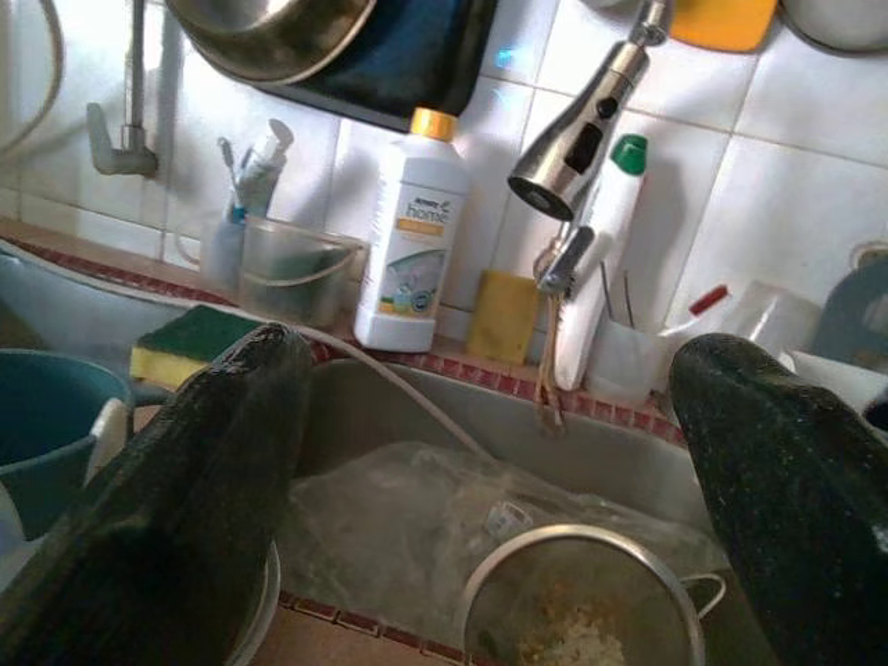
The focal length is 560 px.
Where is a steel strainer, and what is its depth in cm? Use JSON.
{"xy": [583, 609], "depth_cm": 45.3}
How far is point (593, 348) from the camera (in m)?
0.547
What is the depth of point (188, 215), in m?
0.642
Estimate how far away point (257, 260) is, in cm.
50.8
